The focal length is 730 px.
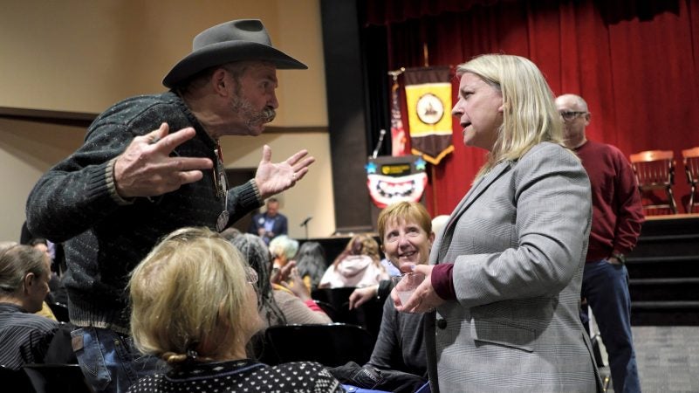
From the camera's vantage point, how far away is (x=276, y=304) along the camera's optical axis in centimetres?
352

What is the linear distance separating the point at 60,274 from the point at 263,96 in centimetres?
730

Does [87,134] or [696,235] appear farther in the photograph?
[696,235]

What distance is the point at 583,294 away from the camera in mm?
4047

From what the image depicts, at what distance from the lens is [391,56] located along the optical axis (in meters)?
11.9

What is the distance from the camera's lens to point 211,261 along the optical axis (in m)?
1.35

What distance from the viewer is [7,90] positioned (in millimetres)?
7988

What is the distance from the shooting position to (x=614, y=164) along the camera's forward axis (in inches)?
151

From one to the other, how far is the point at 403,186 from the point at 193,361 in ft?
29.7

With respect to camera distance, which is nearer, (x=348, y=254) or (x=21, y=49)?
(x=348, y=254)

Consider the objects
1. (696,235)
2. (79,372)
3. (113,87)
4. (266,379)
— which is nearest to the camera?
(266,379)

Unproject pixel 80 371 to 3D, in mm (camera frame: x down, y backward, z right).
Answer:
(534, -2217, -820)

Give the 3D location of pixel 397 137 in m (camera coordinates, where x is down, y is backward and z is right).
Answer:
(-0.96, -11.81, 0.78)

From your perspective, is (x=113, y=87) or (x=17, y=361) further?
(x=113, y=87)

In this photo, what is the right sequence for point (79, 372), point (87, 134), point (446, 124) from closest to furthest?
point (87, 134) < point (79, 372) < point (446, 124)

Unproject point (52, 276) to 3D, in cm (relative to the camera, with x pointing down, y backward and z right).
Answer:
(64, -585, -239)

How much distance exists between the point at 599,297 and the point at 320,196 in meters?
8.19

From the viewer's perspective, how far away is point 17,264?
2.96 metres

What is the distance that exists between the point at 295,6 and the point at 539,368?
10.6m

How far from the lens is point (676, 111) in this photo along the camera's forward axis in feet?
35.6

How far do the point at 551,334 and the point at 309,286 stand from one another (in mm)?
4773

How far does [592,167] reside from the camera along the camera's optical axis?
3.82 meters

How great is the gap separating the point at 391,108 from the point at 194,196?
10.2m
